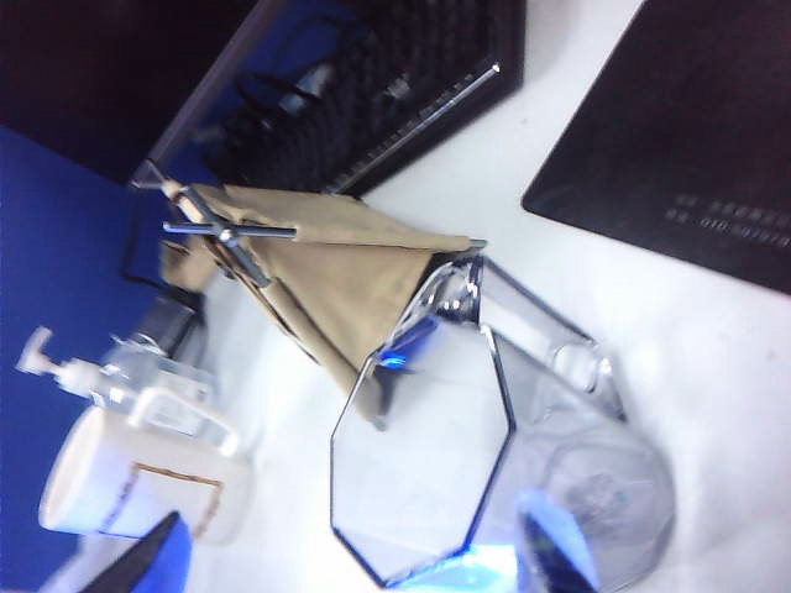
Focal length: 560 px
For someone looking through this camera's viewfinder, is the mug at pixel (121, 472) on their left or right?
Left
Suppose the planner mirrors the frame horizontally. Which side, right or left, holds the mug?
Right
